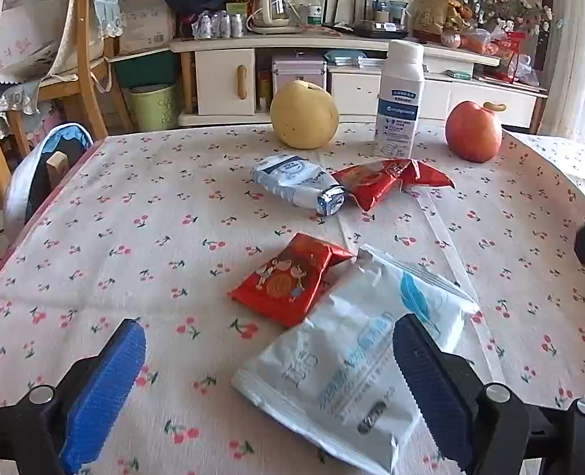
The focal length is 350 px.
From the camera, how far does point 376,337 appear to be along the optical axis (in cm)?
18.5

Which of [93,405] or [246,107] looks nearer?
[93,405]

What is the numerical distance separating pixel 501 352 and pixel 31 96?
154.4 centimetres

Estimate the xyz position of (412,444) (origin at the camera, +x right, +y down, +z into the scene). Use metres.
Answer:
(0.064, 0.108, 0.153)

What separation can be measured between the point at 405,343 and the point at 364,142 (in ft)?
1.20

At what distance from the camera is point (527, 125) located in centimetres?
147.5

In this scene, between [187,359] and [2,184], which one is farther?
[2,184]

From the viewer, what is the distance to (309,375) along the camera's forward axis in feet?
0.57

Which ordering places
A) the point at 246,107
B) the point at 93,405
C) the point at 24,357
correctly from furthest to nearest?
the point at 246,107
the point at 24,357
the point at 93,405

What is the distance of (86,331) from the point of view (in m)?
0.20

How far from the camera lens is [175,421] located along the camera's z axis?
6.33 inches

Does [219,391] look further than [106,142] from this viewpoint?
No

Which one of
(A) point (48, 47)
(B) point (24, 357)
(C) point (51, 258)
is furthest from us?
(A) point (48, 47)

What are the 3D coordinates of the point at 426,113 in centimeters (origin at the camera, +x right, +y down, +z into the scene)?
(60.7, -55.0, 143.1)

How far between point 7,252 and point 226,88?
4.104ft

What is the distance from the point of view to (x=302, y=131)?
1.248 ft

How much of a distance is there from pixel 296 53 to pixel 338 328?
139.6 centimetres

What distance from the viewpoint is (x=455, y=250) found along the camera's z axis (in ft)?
0.89

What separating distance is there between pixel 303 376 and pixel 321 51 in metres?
1.46

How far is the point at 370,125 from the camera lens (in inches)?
18.45

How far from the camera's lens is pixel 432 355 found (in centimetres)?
8.7

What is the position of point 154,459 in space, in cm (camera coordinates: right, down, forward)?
(-6.7, 11.4, 14.2)
